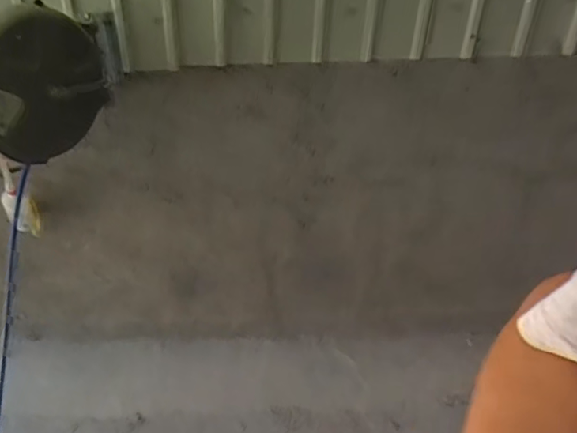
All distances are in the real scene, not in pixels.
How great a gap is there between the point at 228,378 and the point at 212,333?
0.16 m

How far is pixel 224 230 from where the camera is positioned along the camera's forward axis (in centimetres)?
163.9

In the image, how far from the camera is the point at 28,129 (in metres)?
1.08

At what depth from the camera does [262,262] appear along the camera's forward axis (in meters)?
1.71

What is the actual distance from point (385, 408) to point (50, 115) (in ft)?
3.94

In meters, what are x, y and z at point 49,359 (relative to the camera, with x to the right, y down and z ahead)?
(-0.738, 0.441, 1.632)

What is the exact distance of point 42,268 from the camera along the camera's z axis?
5.222 ft

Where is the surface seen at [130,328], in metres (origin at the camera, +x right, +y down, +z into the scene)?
(-0.514, 0.364, 1.763)

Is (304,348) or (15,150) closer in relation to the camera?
(15,150)

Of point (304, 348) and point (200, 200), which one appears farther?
point (304, 348)

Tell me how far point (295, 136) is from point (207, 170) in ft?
0.81

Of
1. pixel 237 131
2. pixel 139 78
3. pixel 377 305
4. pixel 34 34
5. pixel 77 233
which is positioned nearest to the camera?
pixel 34 34

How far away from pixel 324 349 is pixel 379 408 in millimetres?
262

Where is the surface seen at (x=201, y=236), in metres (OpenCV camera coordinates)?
(-0.258, 0.060, 1.649)

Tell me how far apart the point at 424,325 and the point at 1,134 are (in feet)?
4.33

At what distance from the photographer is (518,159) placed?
5.046 feet

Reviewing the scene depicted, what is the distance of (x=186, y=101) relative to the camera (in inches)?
52.86

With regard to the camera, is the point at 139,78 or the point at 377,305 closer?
the point at 139,78

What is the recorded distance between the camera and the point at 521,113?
1472mm

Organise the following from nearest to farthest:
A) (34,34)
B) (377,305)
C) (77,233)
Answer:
1. (34,34)
2. (77,233)
3. (377,305)

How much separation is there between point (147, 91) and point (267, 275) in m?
0.69

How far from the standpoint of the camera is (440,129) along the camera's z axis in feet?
4.83

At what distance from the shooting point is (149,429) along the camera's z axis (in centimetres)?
154.6
